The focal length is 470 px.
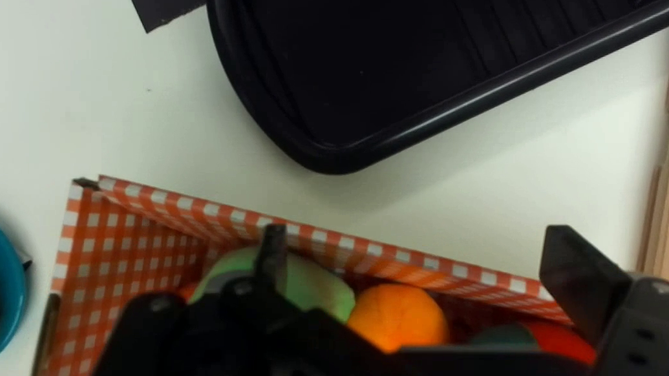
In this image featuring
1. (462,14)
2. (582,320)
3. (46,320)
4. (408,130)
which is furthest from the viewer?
(462,14)

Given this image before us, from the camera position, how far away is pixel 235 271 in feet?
0.636

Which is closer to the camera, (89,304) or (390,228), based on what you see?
(89,304)

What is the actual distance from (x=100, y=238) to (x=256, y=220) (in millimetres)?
74

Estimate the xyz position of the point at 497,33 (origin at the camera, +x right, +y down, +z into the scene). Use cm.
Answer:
(9.2, -8.8, 27.1)

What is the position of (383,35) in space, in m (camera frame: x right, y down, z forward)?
(0.028, -0.089, 0.274)

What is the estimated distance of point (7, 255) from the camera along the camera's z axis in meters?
0.276

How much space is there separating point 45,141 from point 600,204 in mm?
330

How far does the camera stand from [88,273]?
19.7 centimetres

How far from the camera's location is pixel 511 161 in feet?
0.895

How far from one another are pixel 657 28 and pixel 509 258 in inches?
5.54

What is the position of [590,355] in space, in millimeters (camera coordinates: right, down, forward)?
(106, 69, 201)

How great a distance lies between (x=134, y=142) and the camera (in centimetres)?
28.5

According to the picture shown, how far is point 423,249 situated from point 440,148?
59 mm

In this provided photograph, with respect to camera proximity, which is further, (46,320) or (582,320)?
(46,320)

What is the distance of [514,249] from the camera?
0.895 ft

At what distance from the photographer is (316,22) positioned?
27.6cm

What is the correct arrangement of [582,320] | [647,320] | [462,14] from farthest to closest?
1. [462,14]
2. [582,320]
3. [647,320]

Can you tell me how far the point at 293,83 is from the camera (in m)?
0.277

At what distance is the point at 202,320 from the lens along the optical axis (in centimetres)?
11.1

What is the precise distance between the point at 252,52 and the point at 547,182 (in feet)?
0.594

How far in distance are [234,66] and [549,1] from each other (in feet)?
0.588
